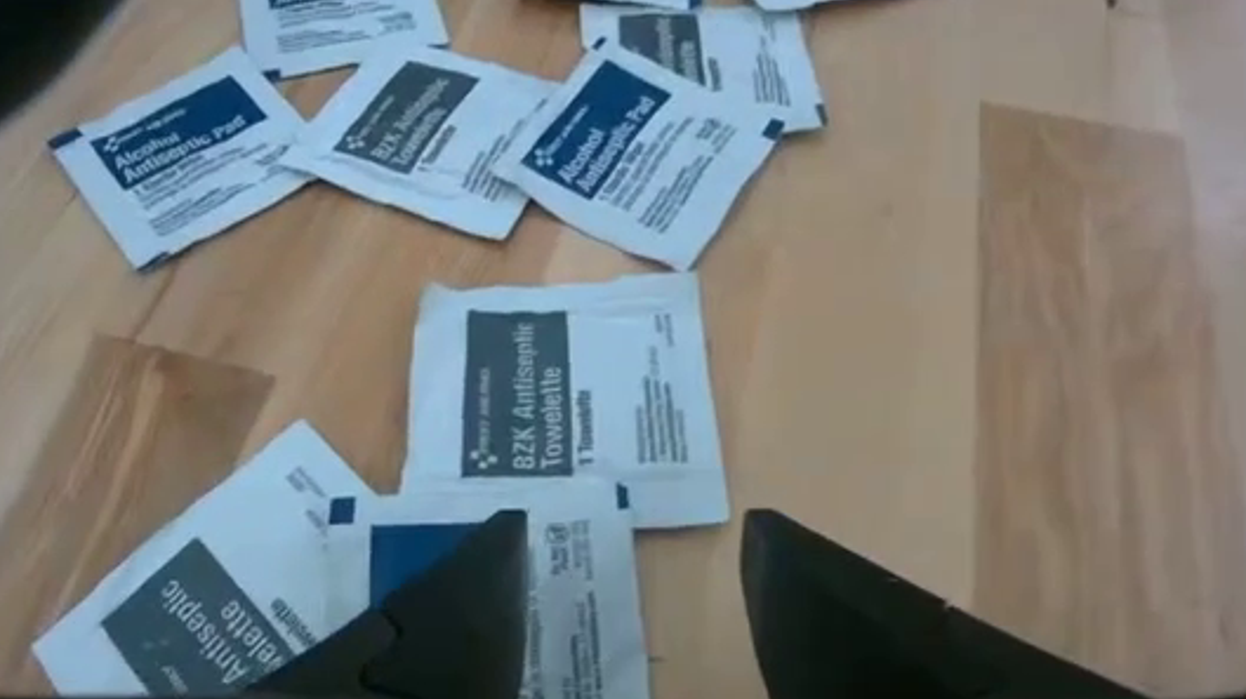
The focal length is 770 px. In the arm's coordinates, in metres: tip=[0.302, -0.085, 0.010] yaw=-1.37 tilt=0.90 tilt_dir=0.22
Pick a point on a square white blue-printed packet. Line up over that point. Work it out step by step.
Square white blue-printed packet: at (590, 650)
Where the gripper would land: (635, 587)
Offset right in the image ≈ -0.008 m
Offset up in the image ≈ -0.010 m
Image right, in the arm's axes = (cos(yaw), sin(yaw)) = (cos(-1.37), sin(-1.37)) = (0.199, -0.980)
Image up, in the arm's axes = (-sin(yaw), cos(yaw)) = (0.980, 0.199)
Move = offset right * image right + offset up * image up = -0.008 * (0.199, -0.980) + (-0.010) * (0.980, 0.199) = (-0.011, 0.006) m
Goal = tip + move = (0.302, -0.085) + (-0.011, 0.006) = (0.291, -0.079) m
Length of the move = sqrt((-0.011)^2 + 0.006^2) = 0.013 m
Already lined up (within 0.02 m)? 0.013 < 0.02, so yes
